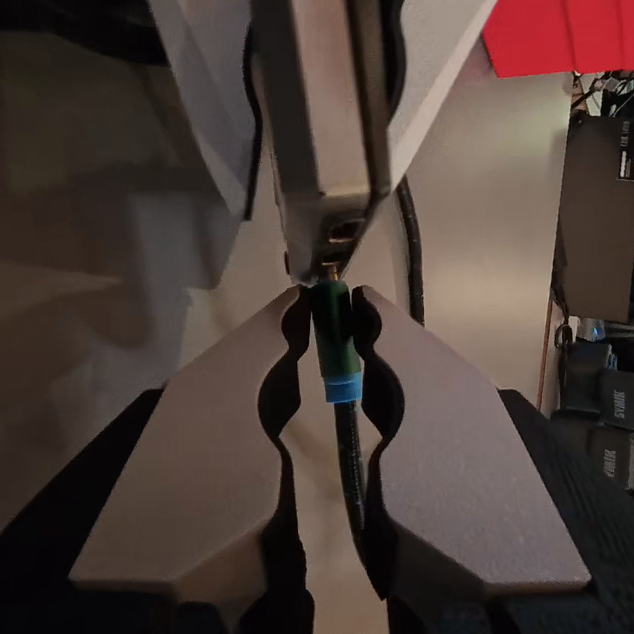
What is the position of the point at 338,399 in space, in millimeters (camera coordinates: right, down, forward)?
(6, 22, 134)

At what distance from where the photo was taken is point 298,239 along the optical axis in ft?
0.320

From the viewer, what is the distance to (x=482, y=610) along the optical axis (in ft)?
0.193

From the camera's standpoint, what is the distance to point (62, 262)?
4.84 inches

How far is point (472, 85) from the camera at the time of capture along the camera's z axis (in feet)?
1.061

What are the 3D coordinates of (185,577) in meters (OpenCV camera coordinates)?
(-0.016, 0.033, 0.064)

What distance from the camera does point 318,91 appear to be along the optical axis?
7.4 centimetres

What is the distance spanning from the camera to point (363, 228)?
9.5 centimetres

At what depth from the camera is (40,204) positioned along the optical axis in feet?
0.389

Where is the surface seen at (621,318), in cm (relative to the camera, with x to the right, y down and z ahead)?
(36.1, 0.2, 60.1)

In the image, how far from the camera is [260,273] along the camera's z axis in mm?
177

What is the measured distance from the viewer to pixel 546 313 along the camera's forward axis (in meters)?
0.526
